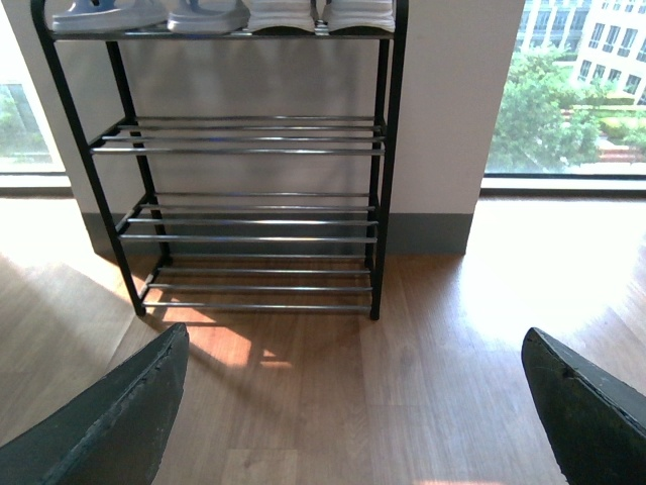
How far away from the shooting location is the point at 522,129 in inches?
46.55

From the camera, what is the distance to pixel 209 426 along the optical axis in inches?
24.88

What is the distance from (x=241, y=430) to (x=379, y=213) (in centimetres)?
43.0

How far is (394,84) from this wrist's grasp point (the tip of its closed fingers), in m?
0.537

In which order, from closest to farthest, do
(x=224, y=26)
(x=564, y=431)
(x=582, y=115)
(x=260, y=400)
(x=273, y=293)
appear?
(x=564, y=431)
(x=224, y=26)
(x=260, y=400)
(x=273, y=293)
(x=582, y=115)

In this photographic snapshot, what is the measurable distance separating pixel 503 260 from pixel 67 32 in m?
0.982

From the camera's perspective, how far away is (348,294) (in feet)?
2.907

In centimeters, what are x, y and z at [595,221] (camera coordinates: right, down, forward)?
(80.6, -7.6, 118.2)

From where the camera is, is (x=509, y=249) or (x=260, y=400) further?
(x=509, y=249)

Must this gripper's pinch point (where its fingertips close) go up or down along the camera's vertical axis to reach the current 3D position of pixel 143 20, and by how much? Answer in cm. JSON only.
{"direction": "up", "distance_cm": 33.1}

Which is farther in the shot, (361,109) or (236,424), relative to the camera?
(361,109)

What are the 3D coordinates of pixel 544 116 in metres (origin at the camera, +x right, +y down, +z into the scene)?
(0.647, -0.382, 1.167)

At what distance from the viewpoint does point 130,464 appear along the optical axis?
0.245 feet

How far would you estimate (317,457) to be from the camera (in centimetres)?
59.1

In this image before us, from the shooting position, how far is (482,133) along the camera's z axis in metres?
0.868

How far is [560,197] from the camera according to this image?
1.298 m

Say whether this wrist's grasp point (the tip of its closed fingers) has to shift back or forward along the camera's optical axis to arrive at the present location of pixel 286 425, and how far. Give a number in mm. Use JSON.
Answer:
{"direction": "forward", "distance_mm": 533}

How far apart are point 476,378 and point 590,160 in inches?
36.59

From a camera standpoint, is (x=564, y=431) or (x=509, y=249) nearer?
(x=564, y=431)

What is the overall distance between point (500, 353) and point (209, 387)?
531 millimetres

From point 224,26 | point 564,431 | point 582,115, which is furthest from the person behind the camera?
point 582,115

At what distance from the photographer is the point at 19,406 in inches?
25.51

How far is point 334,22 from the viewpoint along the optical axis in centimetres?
51.4

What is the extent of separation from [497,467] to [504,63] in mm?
712

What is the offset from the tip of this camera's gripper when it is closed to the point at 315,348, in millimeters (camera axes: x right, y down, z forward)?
(-23, 168, 662)

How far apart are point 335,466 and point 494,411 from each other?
0.273m

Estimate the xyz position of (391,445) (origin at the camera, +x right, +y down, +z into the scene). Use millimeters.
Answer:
(102, 299, 605)
